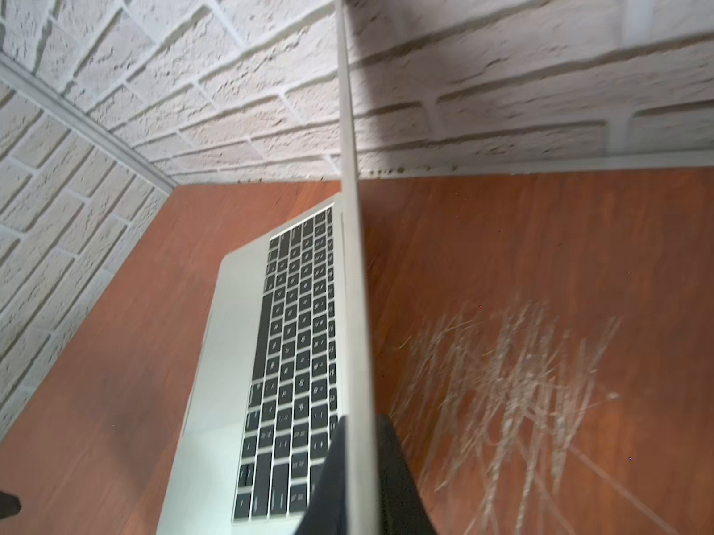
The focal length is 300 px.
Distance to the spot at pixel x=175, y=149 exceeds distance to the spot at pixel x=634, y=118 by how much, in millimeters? Around 437 mm, I think.
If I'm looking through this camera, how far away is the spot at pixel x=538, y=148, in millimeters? 244 mm.
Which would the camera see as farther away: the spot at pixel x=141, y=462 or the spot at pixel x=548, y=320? The spot at pixel x=141, y=462 is further away.
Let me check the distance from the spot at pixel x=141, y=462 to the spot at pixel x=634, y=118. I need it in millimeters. Roughly 575 mm.
